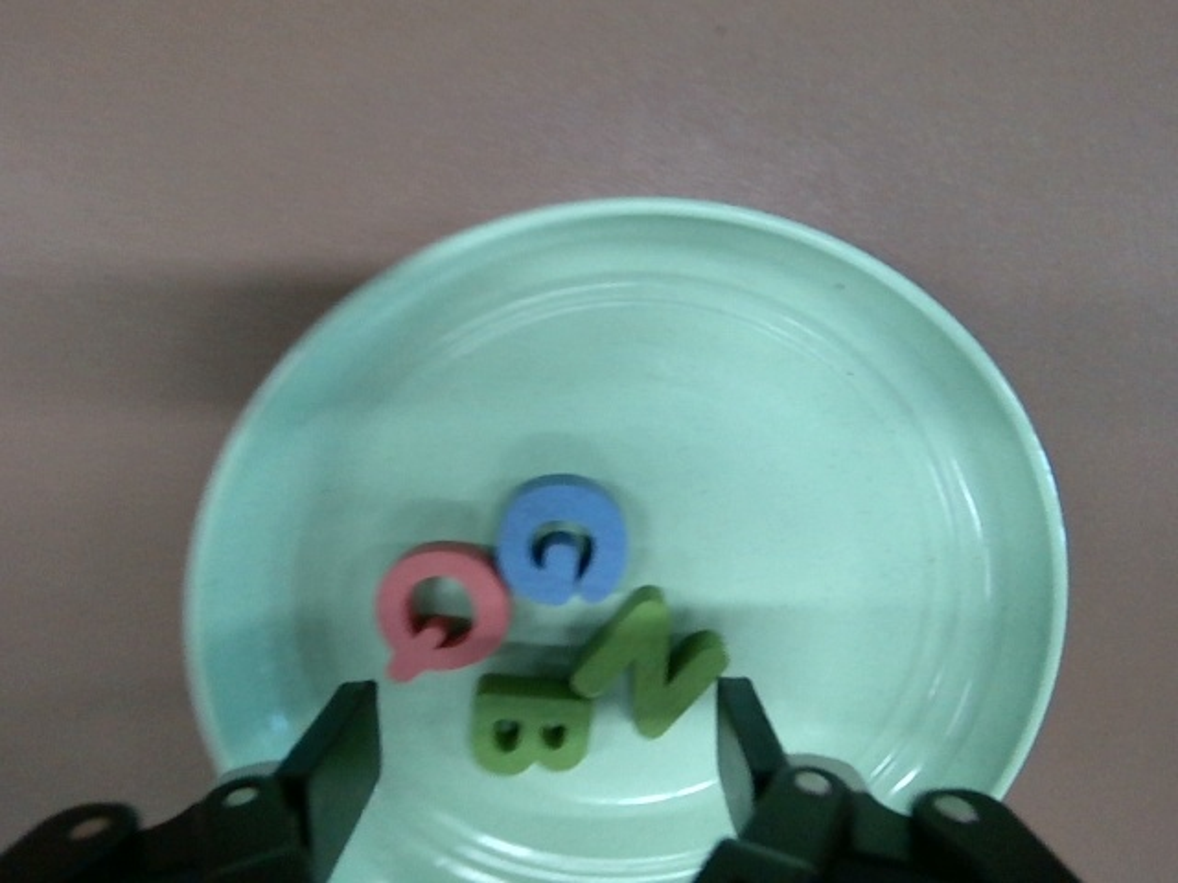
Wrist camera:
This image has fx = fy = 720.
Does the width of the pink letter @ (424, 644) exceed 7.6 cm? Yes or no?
No

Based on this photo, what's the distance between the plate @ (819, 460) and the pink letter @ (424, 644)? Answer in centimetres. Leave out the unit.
10.7

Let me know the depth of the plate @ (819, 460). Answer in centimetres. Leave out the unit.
17.4

